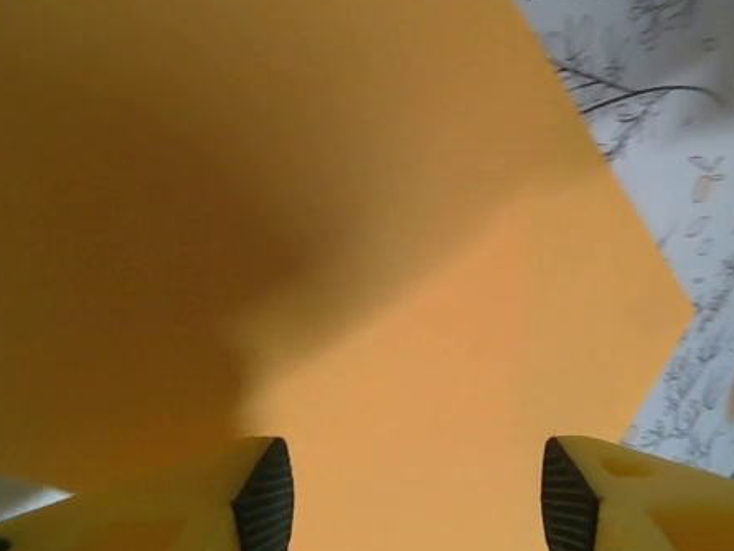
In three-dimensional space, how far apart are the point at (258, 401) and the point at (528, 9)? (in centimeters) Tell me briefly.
8.7 centimetres or so.
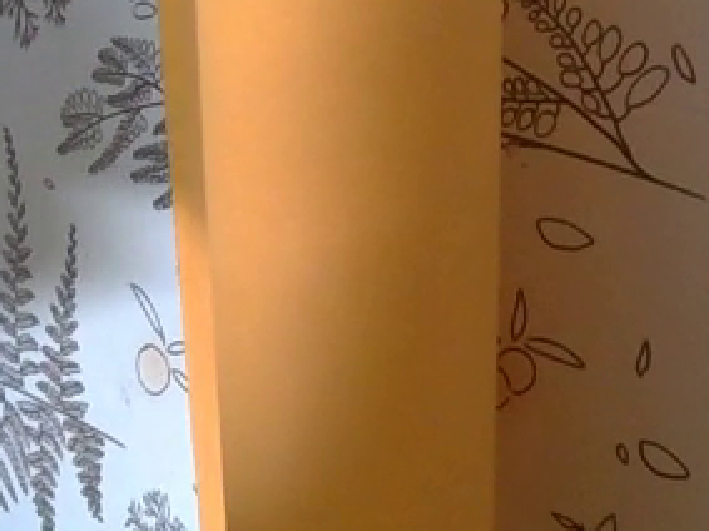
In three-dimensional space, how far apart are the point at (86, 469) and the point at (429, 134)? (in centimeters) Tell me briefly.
12.8 centimetres or so.
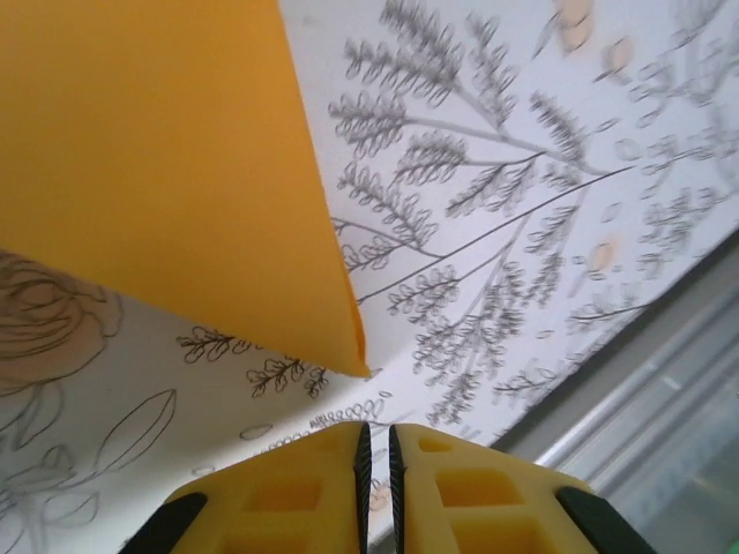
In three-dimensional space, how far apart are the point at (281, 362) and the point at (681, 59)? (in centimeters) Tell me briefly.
12.8 centimetres or so.
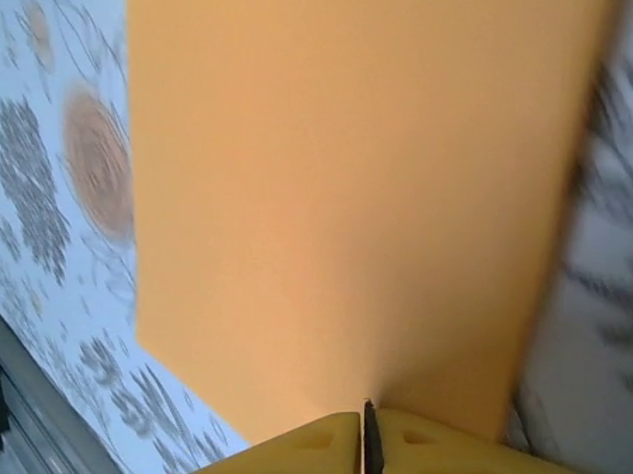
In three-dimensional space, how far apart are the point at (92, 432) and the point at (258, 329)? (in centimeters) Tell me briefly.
14.3 centimetres or so.
